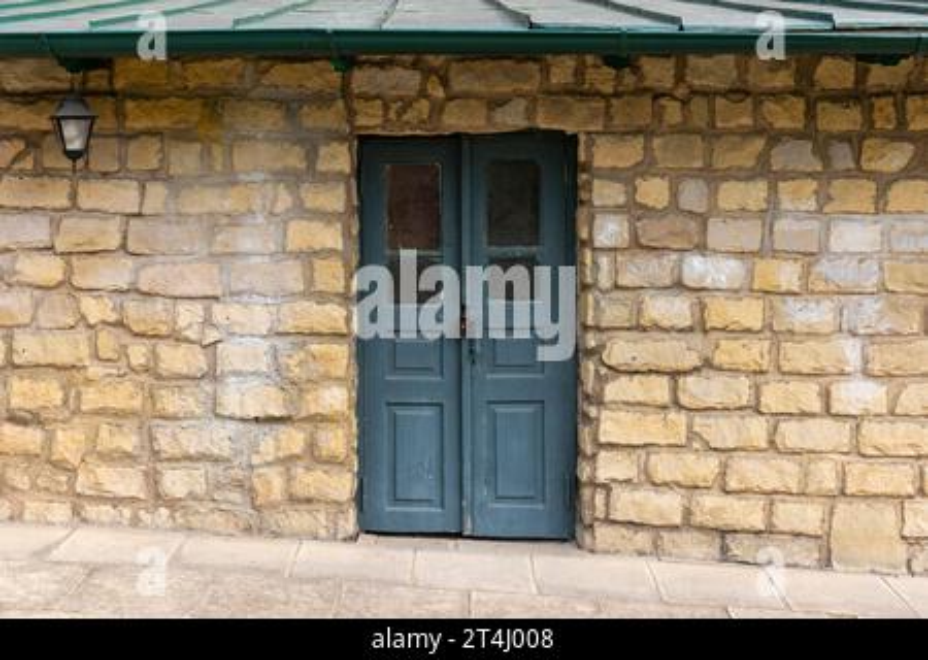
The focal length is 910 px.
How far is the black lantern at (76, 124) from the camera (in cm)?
443.0
